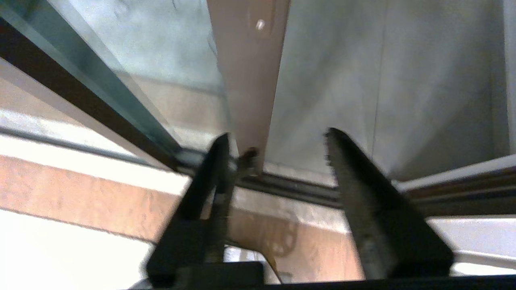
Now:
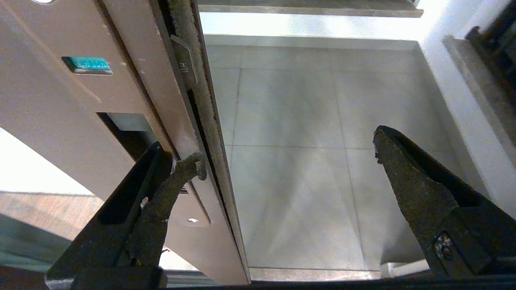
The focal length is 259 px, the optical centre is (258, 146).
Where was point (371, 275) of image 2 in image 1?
hidden
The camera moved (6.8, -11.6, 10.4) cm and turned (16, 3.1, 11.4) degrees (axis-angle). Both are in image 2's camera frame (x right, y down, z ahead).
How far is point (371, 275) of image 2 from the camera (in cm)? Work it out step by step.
In image 1: hidden, so can't triangulate
Depth by eye ≈ 107.6 cm
